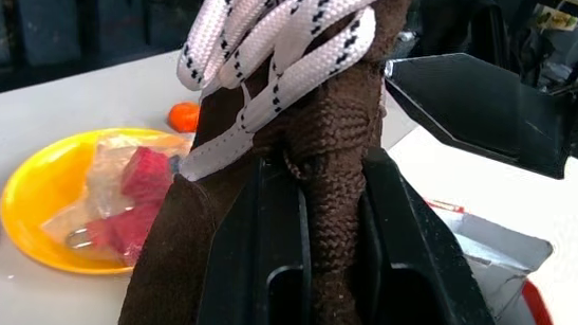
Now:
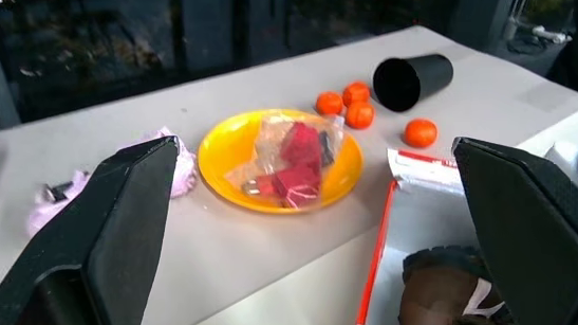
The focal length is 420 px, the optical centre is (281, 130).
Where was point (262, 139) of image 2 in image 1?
[96, 169]
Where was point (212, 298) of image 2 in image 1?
out of view
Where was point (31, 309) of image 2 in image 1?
on the gripper
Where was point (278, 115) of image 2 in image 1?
[119, 137]
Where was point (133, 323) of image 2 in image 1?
on the gripper
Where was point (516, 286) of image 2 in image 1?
on the gripper
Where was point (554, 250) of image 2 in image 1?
on the gripper
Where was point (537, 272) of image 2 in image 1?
on the gripper
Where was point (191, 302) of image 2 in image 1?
out of view
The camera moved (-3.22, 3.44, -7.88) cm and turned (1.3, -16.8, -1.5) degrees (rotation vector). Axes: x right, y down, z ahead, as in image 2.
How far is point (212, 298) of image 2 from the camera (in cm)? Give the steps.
Same point in image 1: out of view, so can't triangulate
Estimated depth ~ 35.6 cm
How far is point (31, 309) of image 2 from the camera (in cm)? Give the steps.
Same point in image 1: it moves with the camera, so can't triangulate
Estimated depth ~ 5.5 cm
